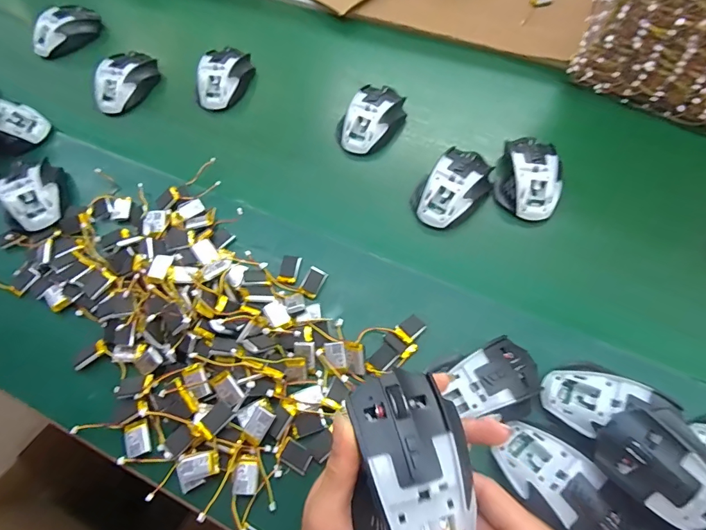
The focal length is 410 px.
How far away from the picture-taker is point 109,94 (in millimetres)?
597

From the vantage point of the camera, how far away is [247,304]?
16.40 inches

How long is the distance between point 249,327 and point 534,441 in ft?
0.92

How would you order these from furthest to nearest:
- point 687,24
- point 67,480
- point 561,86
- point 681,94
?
point 67,480, point 561,86, point 681,94, point 687,24

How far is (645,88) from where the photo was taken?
543mm

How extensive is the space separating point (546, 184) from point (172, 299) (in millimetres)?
437

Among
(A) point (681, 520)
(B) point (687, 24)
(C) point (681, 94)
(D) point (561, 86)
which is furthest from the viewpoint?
(D) point (561, 86)

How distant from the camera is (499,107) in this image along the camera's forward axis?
69.3 cm

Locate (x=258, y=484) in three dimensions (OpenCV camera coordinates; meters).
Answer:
(-0.085, 0.197, 0.363)

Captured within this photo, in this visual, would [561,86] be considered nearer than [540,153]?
No

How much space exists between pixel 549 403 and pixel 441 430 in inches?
7.68

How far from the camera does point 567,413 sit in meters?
0.37

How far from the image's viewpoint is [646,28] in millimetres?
490

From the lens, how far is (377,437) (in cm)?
23.7

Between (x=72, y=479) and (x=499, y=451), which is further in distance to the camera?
(x=72, y=479)

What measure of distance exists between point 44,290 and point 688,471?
0.64 metres

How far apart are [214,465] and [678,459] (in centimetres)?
37.1

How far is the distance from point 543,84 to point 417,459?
0.63m

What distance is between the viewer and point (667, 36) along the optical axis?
19.21 inches

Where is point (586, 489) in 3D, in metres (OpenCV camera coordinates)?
(0.185, 0.177, 0.322)

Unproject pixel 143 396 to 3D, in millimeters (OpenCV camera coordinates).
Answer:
(-206, 129, 396)

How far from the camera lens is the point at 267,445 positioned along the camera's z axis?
37.5 centimetres

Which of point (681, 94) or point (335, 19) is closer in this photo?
point (681, 94)
